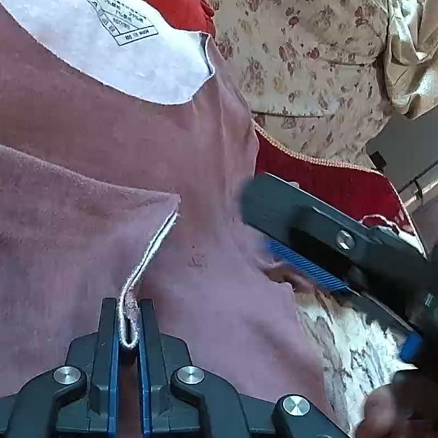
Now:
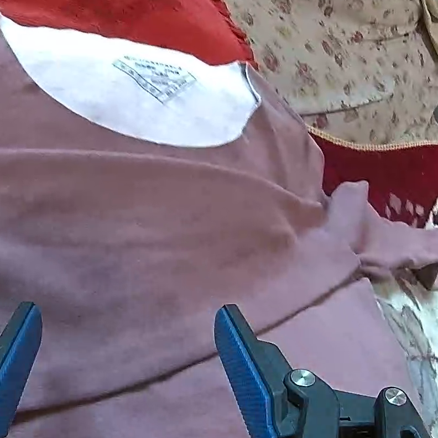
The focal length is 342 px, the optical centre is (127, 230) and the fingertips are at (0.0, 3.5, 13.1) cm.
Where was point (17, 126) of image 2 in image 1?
out of view
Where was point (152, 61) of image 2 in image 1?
[118, 1]
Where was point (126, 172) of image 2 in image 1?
[62, 105]
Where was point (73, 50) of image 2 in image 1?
out of view
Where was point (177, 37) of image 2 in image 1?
out of view
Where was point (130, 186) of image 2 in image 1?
[63, 122]
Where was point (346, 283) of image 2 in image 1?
[269, 284]
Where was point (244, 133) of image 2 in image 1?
[194, 100]
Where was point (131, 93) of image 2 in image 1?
[88, 24]
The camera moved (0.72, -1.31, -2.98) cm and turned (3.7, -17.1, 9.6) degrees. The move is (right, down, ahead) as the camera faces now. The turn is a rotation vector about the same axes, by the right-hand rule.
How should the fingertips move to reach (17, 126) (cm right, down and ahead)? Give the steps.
Match in image 1: out of view, so can't triangulate
Depth by eye ~ 15.9 cm
Right of the camera ~ -5.5 cm
Down from the camera ~ -5.2 cm
Offset = (right, down, depth) - fingertips = (-5.5, -5.2, 15.9) - (0.0, 3.5, 13.1) = (-5.5, -8.7, 2.8) cm
Would closing now pinch that exact spot? no
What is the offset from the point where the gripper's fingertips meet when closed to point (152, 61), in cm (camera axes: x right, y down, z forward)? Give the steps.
Match in image 1: (118, 1)
Lens distortion: too large to triangulate
Depth by eye ~ 19.3 cm
Right of the camera ~ 1.5 cm
Down from the camera ~ -10.4 cm
Offset = (right, down, depth) - fingertips = (1.5, -10.4, 19.3) - (0.0, 3.5, 13.1) = (1.5, -13.9, 6.2) cm
Would closing now pinch that exact spot? no
